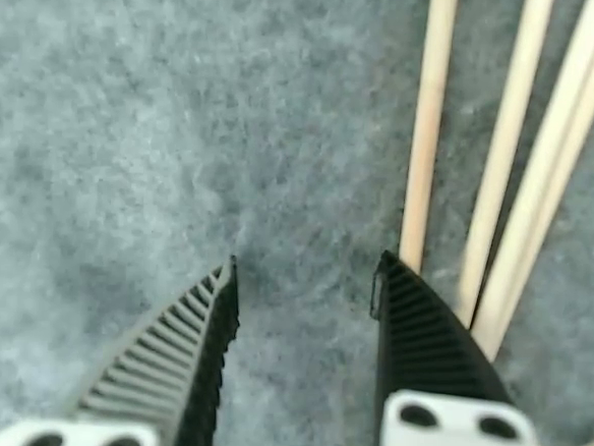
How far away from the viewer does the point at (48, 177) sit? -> approx. 132 mm
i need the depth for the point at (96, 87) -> approx. 123 mm
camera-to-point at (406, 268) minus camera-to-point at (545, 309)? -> approx. -23 mm
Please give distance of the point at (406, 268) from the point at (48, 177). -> approx. 104 mm
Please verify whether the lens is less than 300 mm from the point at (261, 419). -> yes
